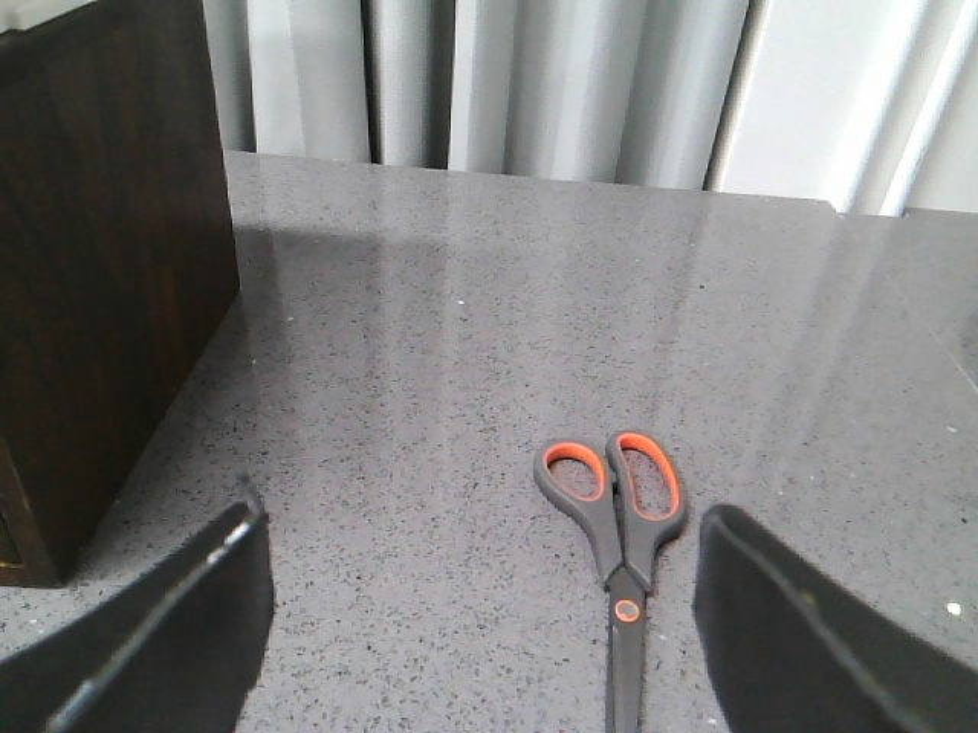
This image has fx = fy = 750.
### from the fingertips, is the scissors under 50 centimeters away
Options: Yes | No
Yes

